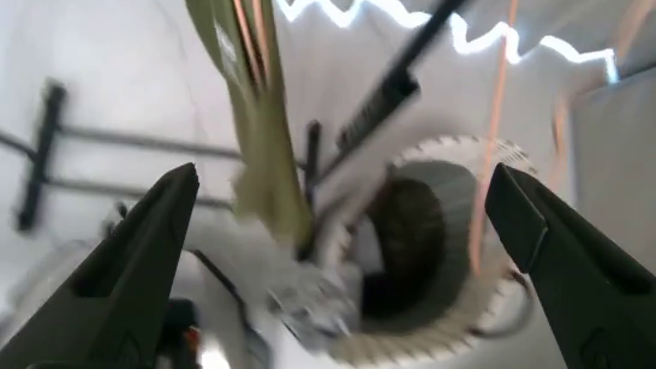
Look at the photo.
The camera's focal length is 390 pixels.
Question: i need the depth for the point at [65, 34]
[cm] A rough figure will do. Tell me briefly.
Answer: Roughly 106 centimeters.

Question: is the camera less than 300 centimeters away from the point at [66, 73]
Answer: Yes

Question: Which one is more in the foreground, the point at [508, 90] or the point at [250, 266]? Tell me briefly.
Answer: The point at [250, 266], it seems.

Question: Can you estimate how far the point at [508, 90] is from the point at [250, 266], in cm? A rough figure will do. Tell me briefly.
Answer: 101 centimeters or so.

Question: How far would I have to move to get from the point at [66, 73] to the point at [546, 35] in a straight line, in cm? A rough figure will do. Tell me briefly.
Answer: roughly 149 centimeters

Question: How far back from the lens is the point at [546, 35], in cm? A rough figure will do. Tell me briefly.
Answer: Roughly 131 centimeters from the viewpoint.

Question: Let me know whether the point at [650, 109] is farther from the camera than 48 centimeters.
Answer: Yes

Question: How far off is the point at [472, 94] from whoever took this picture, in cm? A rough figure will do. Answer in a sentence.
Answer: I'd say 128 centimeters.

